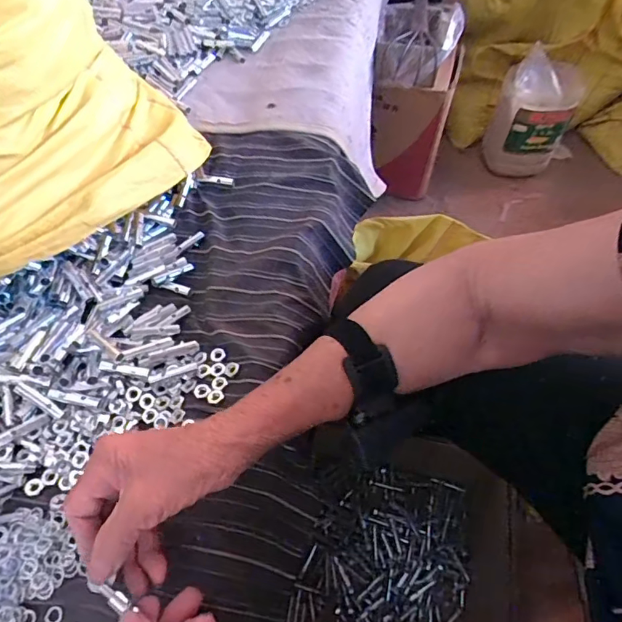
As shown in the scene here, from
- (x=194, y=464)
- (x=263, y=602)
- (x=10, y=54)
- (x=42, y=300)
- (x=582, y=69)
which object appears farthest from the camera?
(x=582, y=69)

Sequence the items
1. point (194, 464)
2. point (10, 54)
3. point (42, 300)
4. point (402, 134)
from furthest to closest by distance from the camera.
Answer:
1. point (402, 134)
2. point (42, 300)
3. point (10, 54)
4. point (194, 464)

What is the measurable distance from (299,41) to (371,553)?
780mm

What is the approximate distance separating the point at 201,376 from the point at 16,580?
197 millimetres

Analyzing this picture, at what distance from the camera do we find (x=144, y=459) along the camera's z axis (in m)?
0.304

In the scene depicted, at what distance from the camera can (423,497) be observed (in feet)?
2.549

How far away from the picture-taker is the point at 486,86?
1.265 meters

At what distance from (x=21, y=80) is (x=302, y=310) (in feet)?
1.038

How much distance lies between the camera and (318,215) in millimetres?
535

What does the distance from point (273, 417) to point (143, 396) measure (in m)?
0.162

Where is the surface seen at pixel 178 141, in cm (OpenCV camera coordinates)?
(-15.0, -19.3, 55.3)

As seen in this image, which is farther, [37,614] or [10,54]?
[10,54]

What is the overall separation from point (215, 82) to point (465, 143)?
854mm

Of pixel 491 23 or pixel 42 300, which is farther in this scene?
pixel 491 23

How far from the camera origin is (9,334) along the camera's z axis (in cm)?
44.4

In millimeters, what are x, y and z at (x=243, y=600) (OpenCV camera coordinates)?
(-96, 414, 695)

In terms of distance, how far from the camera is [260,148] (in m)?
0.610

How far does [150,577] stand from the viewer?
0.322 meters

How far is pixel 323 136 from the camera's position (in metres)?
0.620

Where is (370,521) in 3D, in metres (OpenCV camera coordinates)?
(0.090, 0.320, 0.737)

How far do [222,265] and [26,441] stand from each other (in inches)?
9.24

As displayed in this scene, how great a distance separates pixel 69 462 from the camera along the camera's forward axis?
0.398 meters

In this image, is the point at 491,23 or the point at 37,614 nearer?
the point at 37,614
